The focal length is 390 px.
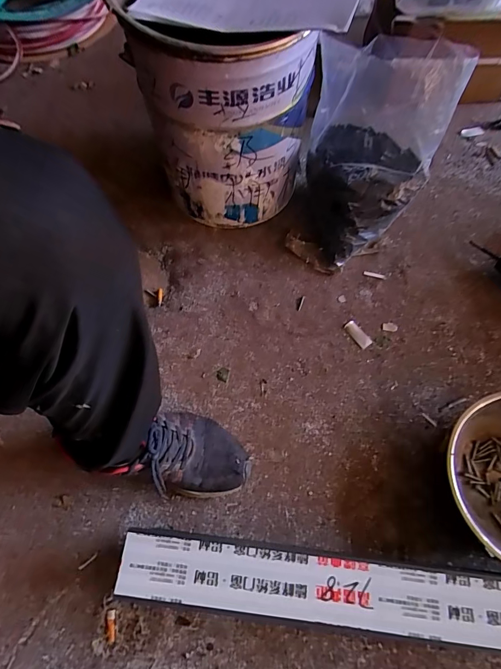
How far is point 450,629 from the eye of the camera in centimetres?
42.8

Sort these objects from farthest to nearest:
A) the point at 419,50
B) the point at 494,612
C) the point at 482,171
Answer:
the point at 482,171 → the point at 419,50 → the point at 494,612

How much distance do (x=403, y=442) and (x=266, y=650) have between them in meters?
0.343

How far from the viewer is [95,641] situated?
19.74 inches

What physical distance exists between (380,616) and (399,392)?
1.044 feet

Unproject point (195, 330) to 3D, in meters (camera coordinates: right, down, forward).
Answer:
(-0.098, -0.006, 0.690)

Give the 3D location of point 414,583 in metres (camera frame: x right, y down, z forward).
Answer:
(0.191, 0.289, 0.449)

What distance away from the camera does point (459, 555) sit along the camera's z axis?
534 mm

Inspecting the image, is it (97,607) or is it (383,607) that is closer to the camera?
(383,607)

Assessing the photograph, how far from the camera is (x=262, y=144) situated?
611 millimetres

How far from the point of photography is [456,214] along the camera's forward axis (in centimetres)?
79.0

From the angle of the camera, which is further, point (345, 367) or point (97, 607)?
point (345, 367)

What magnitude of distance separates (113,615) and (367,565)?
34.3cm

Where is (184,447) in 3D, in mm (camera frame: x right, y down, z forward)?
(-93, 159, 544)

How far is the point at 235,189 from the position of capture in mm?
685

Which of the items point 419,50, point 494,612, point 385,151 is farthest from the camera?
point 385,151

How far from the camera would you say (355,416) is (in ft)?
2.055

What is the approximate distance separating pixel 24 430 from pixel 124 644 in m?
0.338

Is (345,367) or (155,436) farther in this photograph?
(345,367)

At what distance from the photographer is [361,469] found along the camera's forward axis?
0.592 meters

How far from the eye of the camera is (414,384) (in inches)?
25.48

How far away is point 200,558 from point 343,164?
24.40 inches

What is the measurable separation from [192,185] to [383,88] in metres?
0.344
